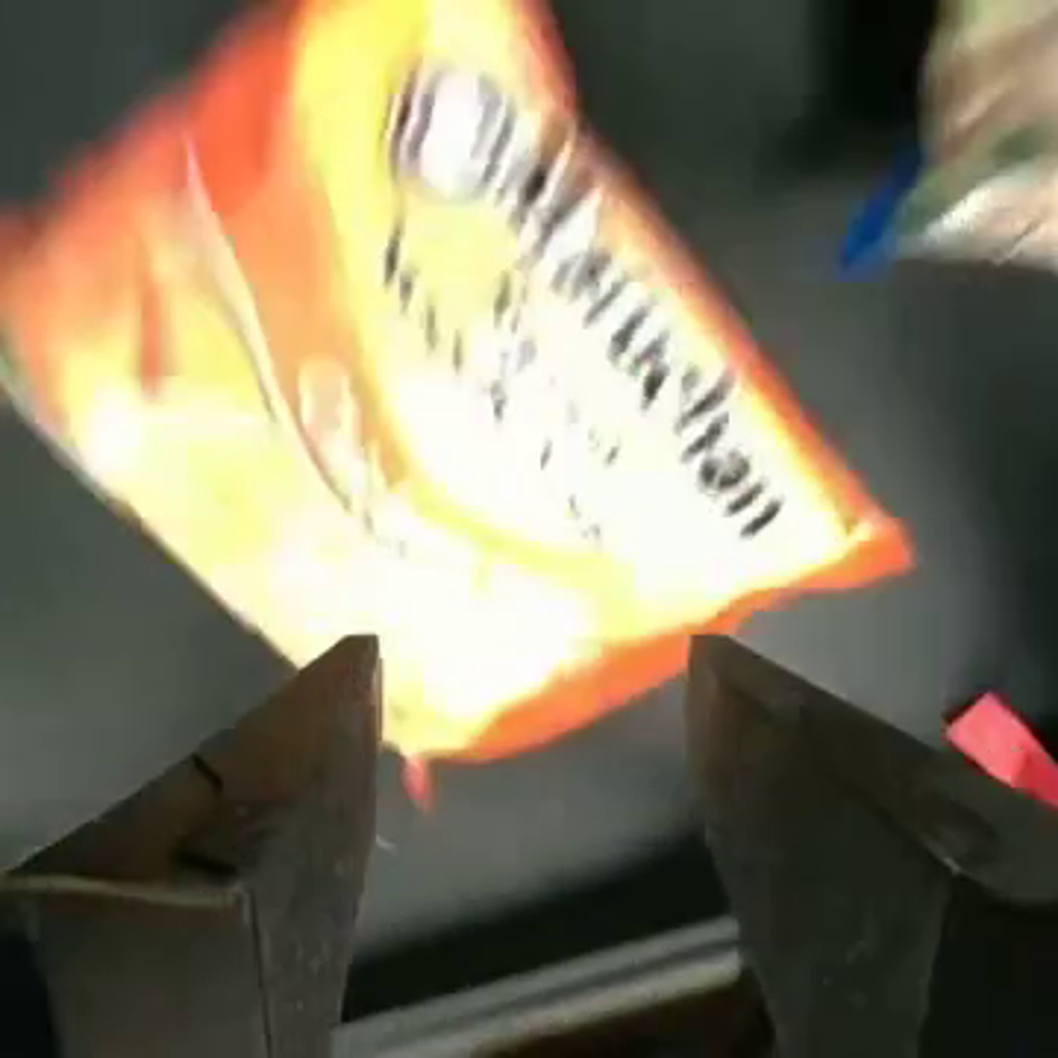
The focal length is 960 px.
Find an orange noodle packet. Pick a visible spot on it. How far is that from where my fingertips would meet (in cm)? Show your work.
Where the fingertips would meet: at (558, 695), depth ~ 10.9 cm
Orange noodle packet: at (348, 321), depth ~ 16.2 cm
Ahead = object depth - fingertip depth = 16.2 - 10.9 = 5.3 cm
Right of the fingertips ~ -3.0 cm
Down from the fingertips ~ -5.4 cm
Distance = sqrt(ahead**2 + right**2 + down**2) = sqrt(5.3**2 + (-3.0)**2 + (-5.4)**2) = 8.1 cm
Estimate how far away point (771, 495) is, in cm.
17.8
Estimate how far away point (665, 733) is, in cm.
24.6
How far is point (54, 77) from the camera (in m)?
0.172
